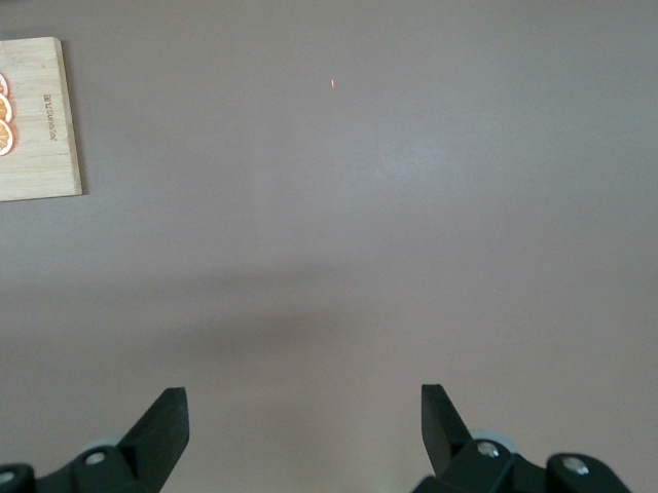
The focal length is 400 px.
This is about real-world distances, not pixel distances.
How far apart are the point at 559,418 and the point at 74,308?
82.9cm

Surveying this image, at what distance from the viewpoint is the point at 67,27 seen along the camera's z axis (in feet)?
2.00

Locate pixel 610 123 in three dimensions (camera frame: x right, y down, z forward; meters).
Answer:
(0.429, -0.192, 0.607)

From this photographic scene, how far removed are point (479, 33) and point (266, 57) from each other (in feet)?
1.07

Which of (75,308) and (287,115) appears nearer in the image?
(287,115)

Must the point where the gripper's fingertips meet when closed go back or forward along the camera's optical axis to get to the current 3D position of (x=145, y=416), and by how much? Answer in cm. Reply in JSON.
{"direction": "back", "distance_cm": 2.9}

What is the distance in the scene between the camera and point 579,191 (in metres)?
0.62

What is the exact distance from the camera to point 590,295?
635 millimetres

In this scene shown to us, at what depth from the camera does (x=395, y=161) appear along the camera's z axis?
2.037 feet

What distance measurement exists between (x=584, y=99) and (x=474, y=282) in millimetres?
328

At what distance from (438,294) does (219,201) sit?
38.1 cm

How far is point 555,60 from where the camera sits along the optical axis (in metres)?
0.60

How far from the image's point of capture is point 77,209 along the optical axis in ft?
2.10

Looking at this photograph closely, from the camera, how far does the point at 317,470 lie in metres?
0.68

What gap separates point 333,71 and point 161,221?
1.180 ft

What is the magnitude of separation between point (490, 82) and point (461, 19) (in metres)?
0.10

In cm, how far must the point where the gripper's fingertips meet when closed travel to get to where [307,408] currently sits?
54.4

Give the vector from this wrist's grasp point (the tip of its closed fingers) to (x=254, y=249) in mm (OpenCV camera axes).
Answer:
(-113, -58, 476)

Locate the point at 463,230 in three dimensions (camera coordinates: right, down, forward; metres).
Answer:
(0.208, -0.028, 0.629)

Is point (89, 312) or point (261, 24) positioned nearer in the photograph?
point (261, 24)

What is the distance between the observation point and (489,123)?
2.006 feet

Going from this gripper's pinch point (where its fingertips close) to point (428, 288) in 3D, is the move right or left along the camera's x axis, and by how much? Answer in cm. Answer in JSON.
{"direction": "right", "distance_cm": 16.6}

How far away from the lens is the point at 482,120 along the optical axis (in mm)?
611

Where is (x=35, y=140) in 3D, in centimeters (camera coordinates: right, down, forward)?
(-46.2, -16.9, 61.5)

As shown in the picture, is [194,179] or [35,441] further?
[35,441]
